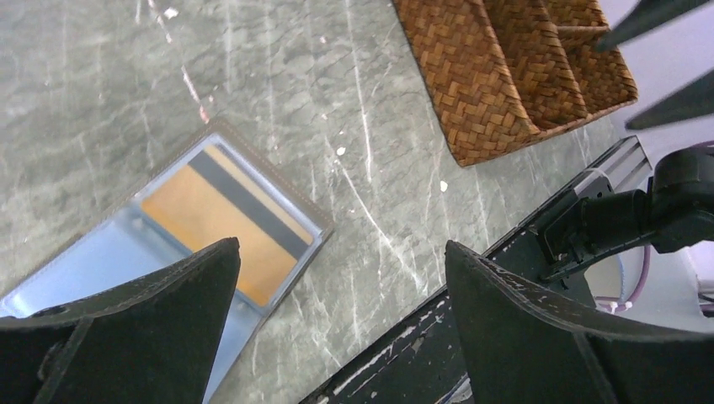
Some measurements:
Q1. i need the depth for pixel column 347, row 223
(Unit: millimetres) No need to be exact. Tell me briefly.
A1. I'd estimate 265 mm.

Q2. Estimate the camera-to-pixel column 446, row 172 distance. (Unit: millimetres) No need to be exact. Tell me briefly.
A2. Depth: 334 mm.

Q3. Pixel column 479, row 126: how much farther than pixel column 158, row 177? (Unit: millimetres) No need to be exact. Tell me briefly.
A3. It's 112 mm farther away.

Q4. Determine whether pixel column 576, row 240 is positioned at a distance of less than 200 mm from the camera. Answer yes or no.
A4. no

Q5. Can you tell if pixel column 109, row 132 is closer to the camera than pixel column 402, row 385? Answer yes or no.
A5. yes

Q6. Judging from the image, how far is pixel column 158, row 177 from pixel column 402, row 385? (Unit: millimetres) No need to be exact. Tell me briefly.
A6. approx 210 mm

